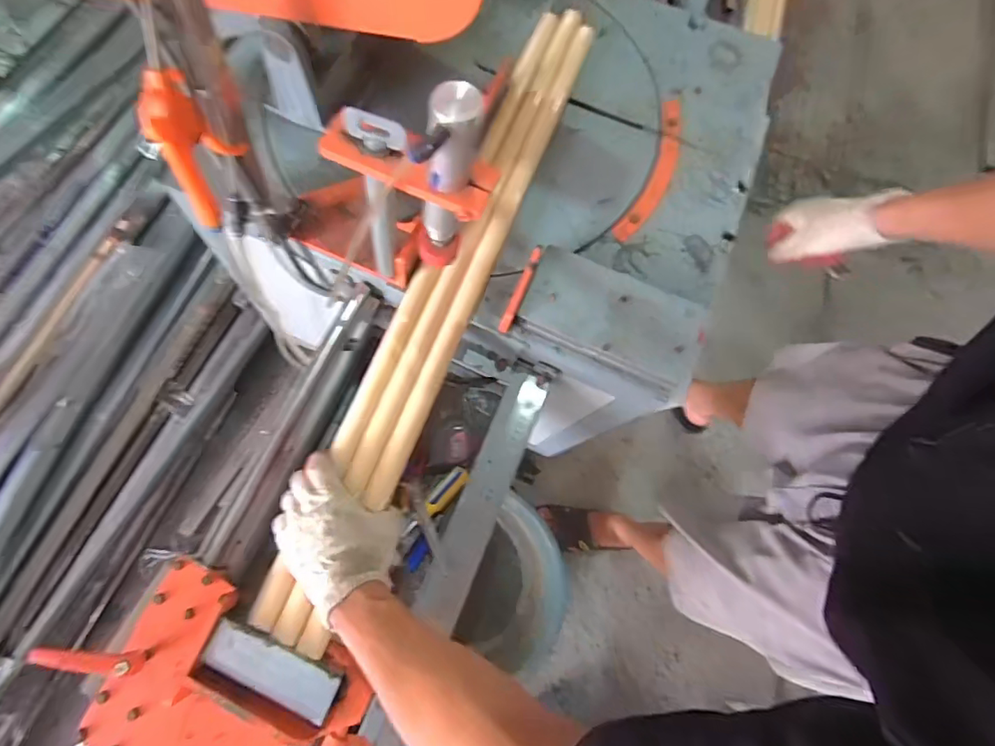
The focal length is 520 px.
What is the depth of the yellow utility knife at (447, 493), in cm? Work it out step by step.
Edges: (464, 467), (430, 516)
Physical size across the view ≈ 7.4 cm
Apparent size = √((464 − 430)² + (516 − 467)²) = 60 px
Depth = focal length × physical size / apparent size = 520 × 7.4 / 60 = 64.1 cm
